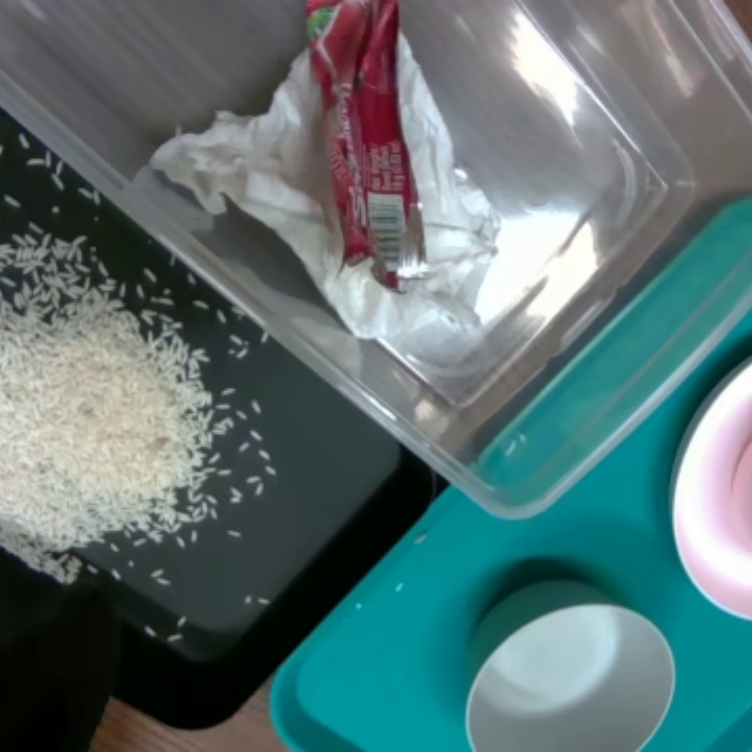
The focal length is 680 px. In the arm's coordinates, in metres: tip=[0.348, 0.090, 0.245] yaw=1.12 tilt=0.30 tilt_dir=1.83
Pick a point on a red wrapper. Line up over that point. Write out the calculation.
Red wrapper: pixel (381, 230)
Going straight down, the gripper lands at: (342, 358)
Error right in the picture ≈ 0.020 m
Error up in the picture ≈ 0.043 m
Picture right, in the arm's axes = (cos(yaw), sin(yaw)) = (cos(1.12), sin(1.12)) = (0.436, 0.900)
Picture up, in the arm's axes = (-sin(yaw), cos(yaw)) = (-0.900, 0.436)
Move = error right * picture right + error up * picture up = 0.020 * (0.436, 0.900) + 0.043 * (-0.900, 0.436) = (-0.030, 0.037) m
Target = tip + move = (0.348, 0.090) + (-0.030, 0.037) = (0.318, 0.127) m
Length of the move = sqrt((-0.030)^2 + 0.037^2) = 0.048 m
Lined up before the move (within 0.02 m)? 0.048 >= 0.02, so no
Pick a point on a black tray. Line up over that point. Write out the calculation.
Black tray: pixel (189, 679)
Going straight down, the gripper lands at: (342, 358)
Error right in the picture ≈ -0.079 m
Error up in the picture ≈ -0.193 m
Picture right, in the arm's axes = (cos(yaw), sin(yaw)) = (cos(1.12), sin(1.12)) = (0.436, 0.900)
Picture up, in the arm's axes = (-sin(yaw), cos(yaw)) = (-0.900, 0.436)
Move = error right * picture right + error up * picture up = -0.079 * (0.436, 0.900) + (-0.193) * (-0.900, 0.436) = (0.139, -0.155) m
Target = tip + move = (0.348, 0.090) + (0.139, -0.155) = (0.487, -0.065) m
Length of the move = sqrt(0.139^2 + (-0.155)^2) = 0.208 m
Lined up before the move (within 0.02 m)? 0.208 >= 0.02, so no
